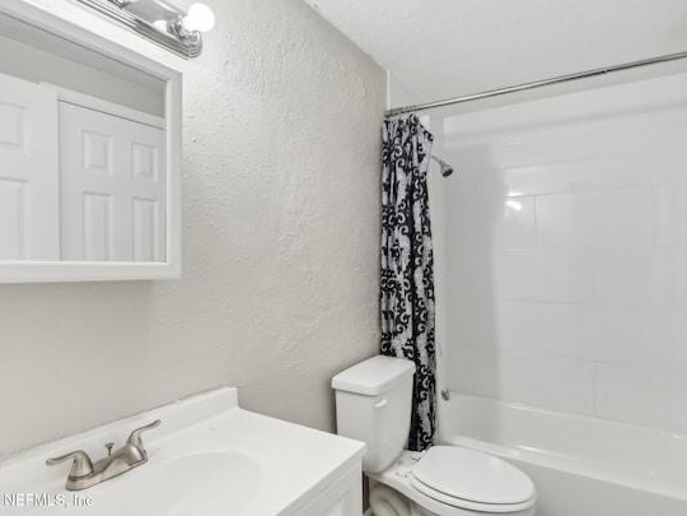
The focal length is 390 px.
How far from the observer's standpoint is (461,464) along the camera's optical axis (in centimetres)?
158

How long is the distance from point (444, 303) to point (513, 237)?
0.60 m

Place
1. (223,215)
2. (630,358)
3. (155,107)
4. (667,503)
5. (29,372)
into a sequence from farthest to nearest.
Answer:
(630,358)
(667,503)
(223,215)
(155,107)
(29,372)

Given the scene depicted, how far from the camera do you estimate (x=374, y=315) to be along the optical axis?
1924 mm

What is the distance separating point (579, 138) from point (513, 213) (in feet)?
1.78

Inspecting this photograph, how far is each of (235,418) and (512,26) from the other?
5.86ft

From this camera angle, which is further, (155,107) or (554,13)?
(554,13)

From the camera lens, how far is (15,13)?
28.6 inches

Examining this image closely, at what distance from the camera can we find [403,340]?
1.86 meters

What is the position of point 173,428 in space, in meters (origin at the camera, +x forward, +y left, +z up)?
(1.04, 0.44, -0.44)

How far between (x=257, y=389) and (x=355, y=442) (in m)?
0.45

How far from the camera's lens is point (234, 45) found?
1215 mm

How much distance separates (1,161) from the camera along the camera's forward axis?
0.73 metres

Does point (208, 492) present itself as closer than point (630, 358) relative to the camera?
Yes

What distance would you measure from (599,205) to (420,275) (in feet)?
3.70

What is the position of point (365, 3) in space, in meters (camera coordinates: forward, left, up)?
(1.45, -0.09, 0.96)

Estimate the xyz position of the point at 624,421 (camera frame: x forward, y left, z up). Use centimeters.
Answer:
(204, -151, -88)

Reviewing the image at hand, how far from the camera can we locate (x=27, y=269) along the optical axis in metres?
0.74

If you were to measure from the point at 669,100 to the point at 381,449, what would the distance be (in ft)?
7.36

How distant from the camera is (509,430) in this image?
230 cm

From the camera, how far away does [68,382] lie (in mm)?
868

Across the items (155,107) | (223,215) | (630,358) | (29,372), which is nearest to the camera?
(29,372)

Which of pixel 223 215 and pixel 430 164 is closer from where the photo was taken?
pixel 223 215
